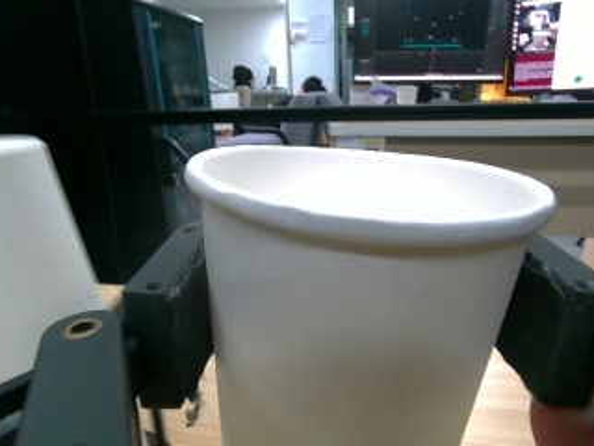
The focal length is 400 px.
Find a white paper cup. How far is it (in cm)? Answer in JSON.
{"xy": [364, 242], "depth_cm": 5.3}
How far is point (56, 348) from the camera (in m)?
0.06
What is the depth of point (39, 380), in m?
0.05
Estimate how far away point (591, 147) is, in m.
1.29
